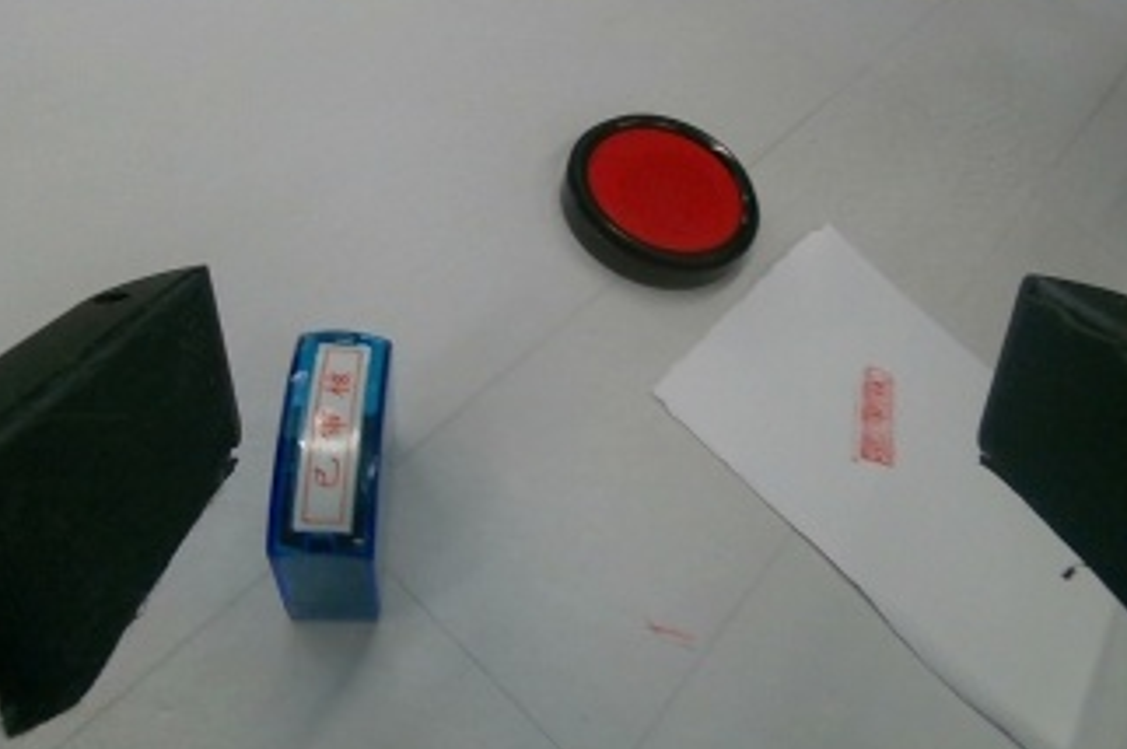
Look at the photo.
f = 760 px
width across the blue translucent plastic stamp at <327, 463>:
1.9 centimetres
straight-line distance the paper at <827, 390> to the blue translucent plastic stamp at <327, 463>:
16.9 centimetres
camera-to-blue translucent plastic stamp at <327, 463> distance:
14.0 centimetres
